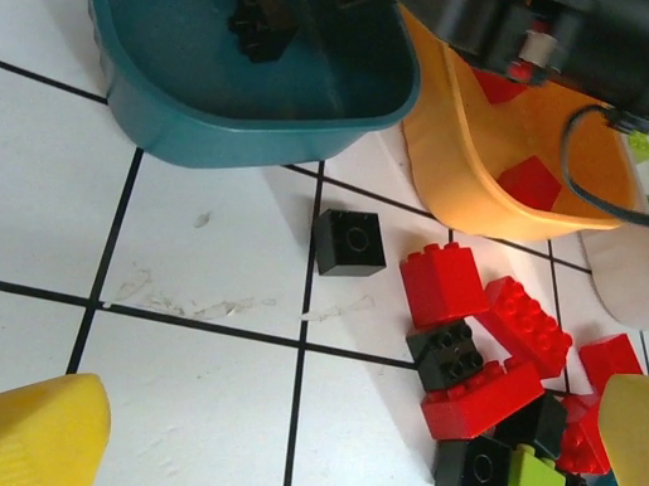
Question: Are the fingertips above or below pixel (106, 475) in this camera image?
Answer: above

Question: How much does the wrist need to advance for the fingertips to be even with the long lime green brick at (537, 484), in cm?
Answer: 9.9

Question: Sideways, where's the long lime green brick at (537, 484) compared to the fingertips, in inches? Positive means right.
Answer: 3.8

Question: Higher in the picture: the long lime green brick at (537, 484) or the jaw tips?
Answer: the jaw tips

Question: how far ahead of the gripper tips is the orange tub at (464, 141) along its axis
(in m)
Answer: 0.196

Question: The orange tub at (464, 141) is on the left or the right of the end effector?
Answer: right

